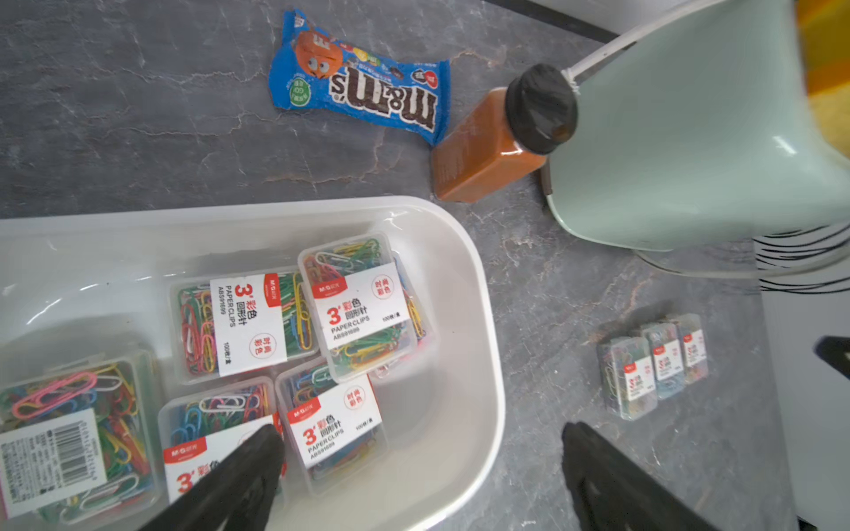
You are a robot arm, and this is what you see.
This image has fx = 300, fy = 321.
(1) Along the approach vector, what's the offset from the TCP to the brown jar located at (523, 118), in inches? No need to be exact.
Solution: About 4 inches, forward only.
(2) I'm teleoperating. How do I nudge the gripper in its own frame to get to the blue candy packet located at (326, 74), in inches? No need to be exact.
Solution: 3 inches to the left, 4 inches up and 7 inches forward in the hand's frame.
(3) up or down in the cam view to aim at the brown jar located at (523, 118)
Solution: Nudge it up.
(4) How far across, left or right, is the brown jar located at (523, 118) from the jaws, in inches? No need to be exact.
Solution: 2 inches to the right.
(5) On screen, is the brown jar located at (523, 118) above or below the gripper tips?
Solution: In the image, the brown jar located at (523, 118) is above the gripper tips.
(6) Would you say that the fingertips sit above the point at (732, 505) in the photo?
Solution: Yes.
